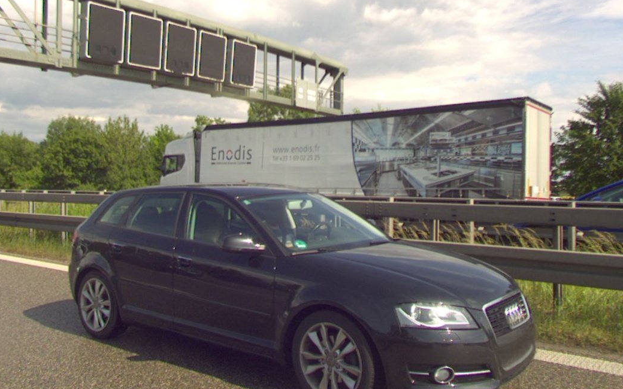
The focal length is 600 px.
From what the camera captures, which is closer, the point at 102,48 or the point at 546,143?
the point at 546,143

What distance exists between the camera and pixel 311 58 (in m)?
30.2

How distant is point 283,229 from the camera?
19.5 feet

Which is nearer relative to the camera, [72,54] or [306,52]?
[72,54]

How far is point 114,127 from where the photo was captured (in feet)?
180

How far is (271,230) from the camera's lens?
5908 mm

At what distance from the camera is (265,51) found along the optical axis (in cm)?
2713

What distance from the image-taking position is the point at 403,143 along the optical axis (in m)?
20.2

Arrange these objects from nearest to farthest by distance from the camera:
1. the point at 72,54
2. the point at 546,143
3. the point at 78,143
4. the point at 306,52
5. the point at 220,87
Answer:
the point at 546,143 < the point at 72,54 < the point at 220,87 < the point at 306,52 < the point at 78,143

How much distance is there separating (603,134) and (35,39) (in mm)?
16842

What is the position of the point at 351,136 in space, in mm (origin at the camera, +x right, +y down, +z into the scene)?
(1370, -1995, 21336)

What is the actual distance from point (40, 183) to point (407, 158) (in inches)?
2033

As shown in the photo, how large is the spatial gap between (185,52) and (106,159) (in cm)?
3647

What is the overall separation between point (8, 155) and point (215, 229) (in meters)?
67.5

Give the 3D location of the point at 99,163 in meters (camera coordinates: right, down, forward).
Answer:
(-20.75, -2.95, 56.45)

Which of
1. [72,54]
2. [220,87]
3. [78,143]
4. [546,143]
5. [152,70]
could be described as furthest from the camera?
[78,143]

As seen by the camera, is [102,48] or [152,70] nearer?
[102,48]

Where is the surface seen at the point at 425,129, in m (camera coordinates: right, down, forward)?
(3.63, -2.07, 19.74)

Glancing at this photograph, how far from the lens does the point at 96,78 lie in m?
20.6

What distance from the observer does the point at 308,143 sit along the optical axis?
22.4 m

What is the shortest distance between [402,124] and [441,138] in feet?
4.78

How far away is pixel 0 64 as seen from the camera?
17767mm

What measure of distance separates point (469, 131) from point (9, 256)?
44.4ft
